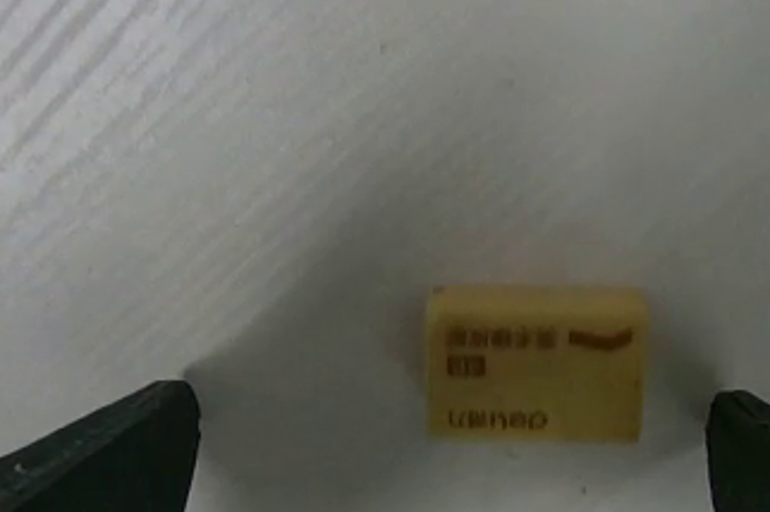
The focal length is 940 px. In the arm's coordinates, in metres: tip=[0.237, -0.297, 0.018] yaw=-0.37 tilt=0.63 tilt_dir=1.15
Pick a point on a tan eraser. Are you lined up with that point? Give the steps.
Tan eraser: pixel (534, 362)
Where the gripper would land if it went straight down: (446, 405)
Gap right in the picture ≈ 0.013 m
Gap up in the picture ≈ 0.011 m
Picture right, in the arm's axes = (cos(yaw), sin(yaw)) = (cos(-0.37), sin(-0.37)) = (0.932, -0.362)
Picture up, in the arm's axes = (-sin(yaw), cos(yaw)) = (0.362, 0.932)
Move = gap right × picture right + gap up × picture up = 0.013 × (0.932, -0.362) + 0.011 × (0.362, 0.932) = (0.016, 0.006) m
Target = tip + move = (0.237, -0.297) + (0.016, 0.006) = (0.253, -0.291) m
Distance to move = √(0.016² + 0.006²) = 0.017 m
Lined up (within 0.02 m)? 0.017 < 0.02, so yes
